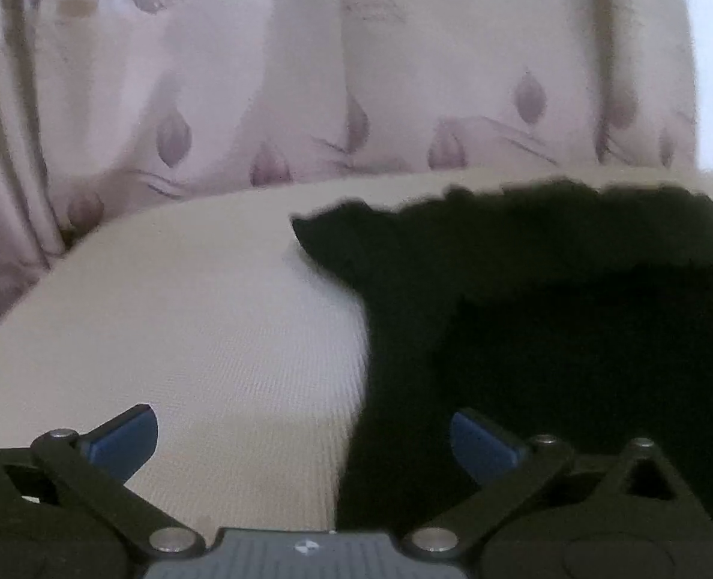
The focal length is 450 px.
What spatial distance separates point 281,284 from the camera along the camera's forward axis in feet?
1.196

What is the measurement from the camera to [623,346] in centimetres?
24.2

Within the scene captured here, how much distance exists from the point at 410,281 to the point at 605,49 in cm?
55.4

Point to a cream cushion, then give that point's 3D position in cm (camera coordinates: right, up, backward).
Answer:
[191,334], at (-11.8, -3.3, -30.8)

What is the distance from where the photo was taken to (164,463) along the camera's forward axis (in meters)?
0.201

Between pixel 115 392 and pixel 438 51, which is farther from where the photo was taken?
pixel 438 51

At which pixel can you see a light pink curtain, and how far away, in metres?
[251, 83], 0.550 metres

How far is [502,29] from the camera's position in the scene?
53.7cm

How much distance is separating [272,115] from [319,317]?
377mm

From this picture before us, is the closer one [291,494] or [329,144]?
[291,494]

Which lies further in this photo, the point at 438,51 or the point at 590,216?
the point at 438,51

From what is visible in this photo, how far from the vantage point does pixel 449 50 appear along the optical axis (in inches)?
21.53

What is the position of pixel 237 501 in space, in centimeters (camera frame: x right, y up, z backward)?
(-5.1, -9.5, -18.0)

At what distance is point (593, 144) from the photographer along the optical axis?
24.91 inches

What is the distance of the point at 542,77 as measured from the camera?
22.69 inches

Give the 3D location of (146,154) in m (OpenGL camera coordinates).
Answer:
(-0.296, 0.196, -0.574)

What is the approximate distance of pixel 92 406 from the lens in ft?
0.792

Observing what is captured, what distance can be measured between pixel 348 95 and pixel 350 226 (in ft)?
0.837

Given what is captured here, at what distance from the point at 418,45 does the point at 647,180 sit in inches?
15.80
